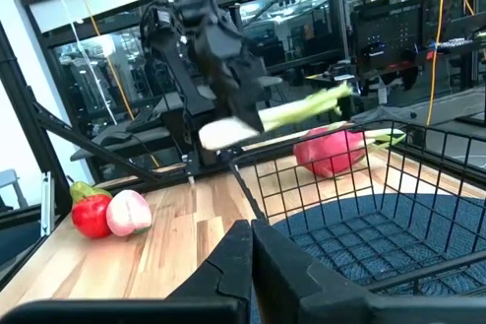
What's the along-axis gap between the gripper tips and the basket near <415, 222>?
10.2 in

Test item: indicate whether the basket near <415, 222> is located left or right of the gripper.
right

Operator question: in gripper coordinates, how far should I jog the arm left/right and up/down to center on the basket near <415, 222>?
9.2 in right; 5.5 in down

